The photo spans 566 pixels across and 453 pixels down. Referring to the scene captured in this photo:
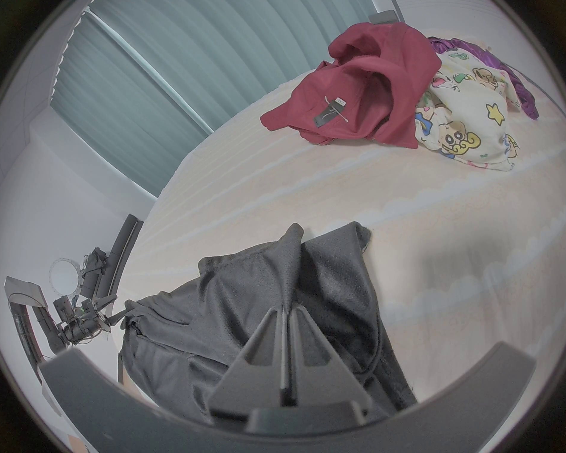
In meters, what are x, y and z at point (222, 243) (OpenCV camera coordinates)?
(-0.088, 0.025, 0.216)

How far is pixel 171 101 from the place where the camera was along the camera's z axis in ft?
3.29

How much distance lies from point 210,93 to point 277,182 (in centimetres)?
149.2

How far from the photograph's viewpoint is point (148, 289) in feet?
1.00

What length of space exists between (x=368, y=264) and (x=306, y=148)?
7.55 inches

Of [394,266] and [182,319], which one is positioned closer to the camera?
[394,266]

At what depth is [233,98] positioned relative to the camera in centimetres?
107.4

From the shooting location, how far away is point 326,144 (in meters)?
0.20

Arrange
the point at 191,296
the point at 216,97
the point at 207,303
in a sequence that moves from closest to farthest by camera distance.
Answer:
1. the point at 207,303
2. the point at 191,296
3. the point at 216,97

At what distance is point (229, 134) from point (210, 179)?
36.4 centimetres

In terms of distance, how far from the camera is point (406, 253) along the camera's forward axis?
0.310 feet

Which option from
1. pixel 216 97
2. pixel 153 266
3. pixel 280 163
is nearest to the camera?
pixel 280 163

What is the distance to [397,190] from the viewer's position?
0.12 metres

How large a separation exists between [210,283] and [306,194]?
154 mm

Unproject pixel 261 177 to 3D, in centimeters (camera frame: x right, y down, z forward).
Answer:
(-3.6, -8.1, 24.8)

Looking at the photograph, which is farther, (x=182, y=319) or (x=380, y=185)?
(x=182, y=319)

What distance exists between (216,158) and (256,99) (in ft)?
3.44

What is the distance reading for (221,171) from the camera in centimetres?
38.0

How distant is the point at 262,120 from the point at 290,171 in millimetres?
201

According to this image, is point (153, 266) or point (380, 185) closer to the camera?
point (380, 185)

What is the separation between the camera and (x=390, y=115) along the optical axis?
0.340 ft

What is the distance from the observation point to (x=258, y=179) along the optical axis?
0.25 metres

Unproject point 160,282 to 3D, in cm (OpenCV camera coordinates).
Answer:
(-27.4, 12.5, 27.9)
